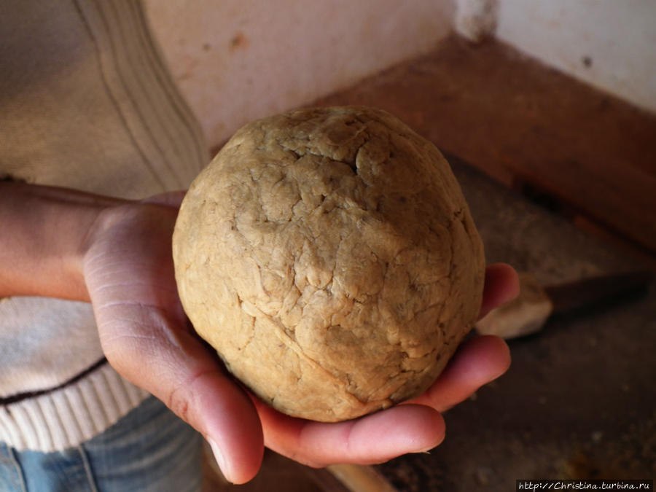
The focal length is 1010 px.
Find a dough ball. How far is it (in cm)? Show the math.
Position in the image: (329, 260)
Edge pixels: (250, 125), (407, 398)
Span in pixels = sqrt((407 - 250)**2 + (398 - 125)**2) = 315 px
True span ~ 12.6 cm
Distance from the camera = focal length * true span / span in pixels = 1010 * 12.6 / 315 = 40.4 cm
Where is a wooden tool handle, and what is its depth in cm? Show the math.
Position in the image: (519, 312)
Edge pixels: (480, 334), (546, 293)
Span in pixels = sqrt((546 - 480)**2 + (334 - 293)**2) = 78 px
True span ~ 4.6 cm
Distance from the camera = focal length * true span / span in pixels = 1010 * 4.6 / 78 = 59.6 cm
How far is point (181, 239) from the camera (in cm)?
42.0
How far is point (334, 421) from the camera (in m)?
0.424
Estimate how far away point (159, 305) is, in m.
0.427
